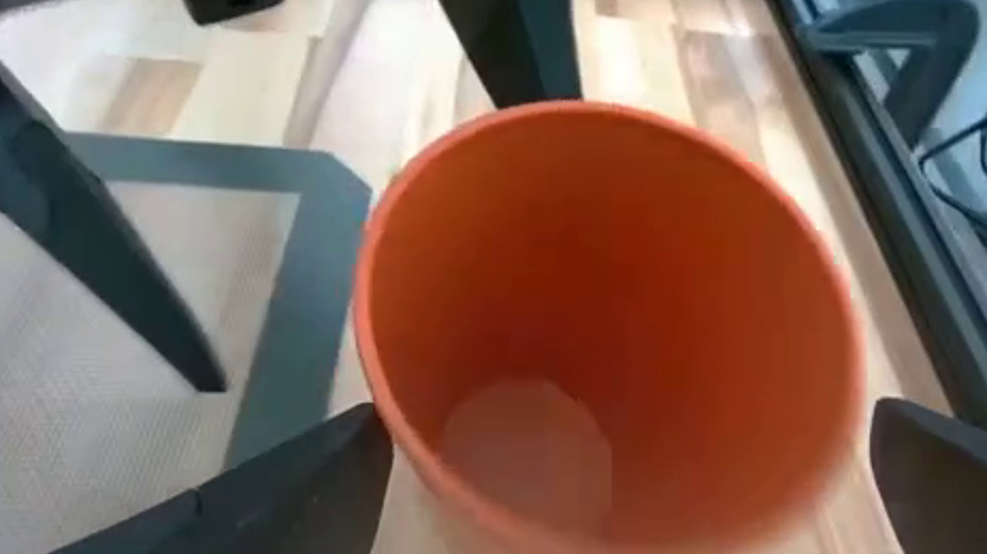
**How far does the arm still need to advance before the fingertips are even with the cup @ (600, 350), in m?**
Around 0.065 m to go.

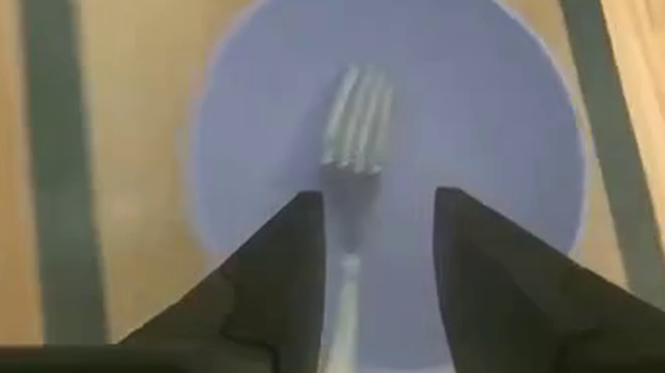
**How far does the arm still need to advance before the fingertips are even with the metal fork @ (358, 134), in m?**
Around 0.161 m to go.

